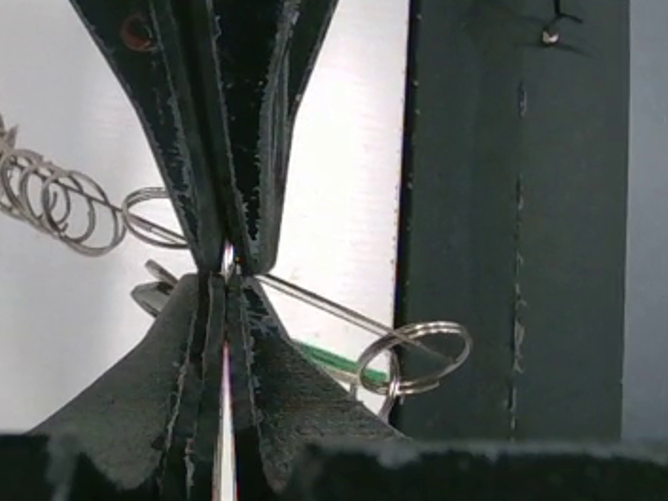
(1) How far from the camera would you say pixel [464, 439] is? A rough figure will do.
Solution: 43 centimeters.
(2) Check whether the distance from the camera to pixel [604, 110] is below 30 centimeters. Answer yes or no.
Solution: No.
(3) which is deeper pixel [470, 95] or pixel [205, 360]
Solution: Pixel [470, 95].
